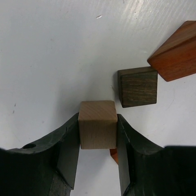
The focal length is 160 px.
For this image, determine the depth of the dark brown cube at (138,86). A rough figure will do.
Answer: Roughly 13cm from the viewpoint.
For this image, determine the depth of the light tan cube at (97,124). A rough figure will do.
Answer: Roughly 12cm from the viewpoint.
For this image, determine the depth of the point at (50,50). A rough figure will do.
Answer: Roughly 13cm from the viewpoint.
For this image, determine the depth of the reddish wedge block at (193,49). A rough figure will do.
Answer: Roughly 10cm from the viewpoint.
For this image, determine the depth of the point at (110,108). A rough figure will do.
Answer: Roughly 13cm from the viewpoint.
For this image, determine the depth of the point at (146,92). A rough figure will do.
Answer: Roughly 13cm from the viewpoint.
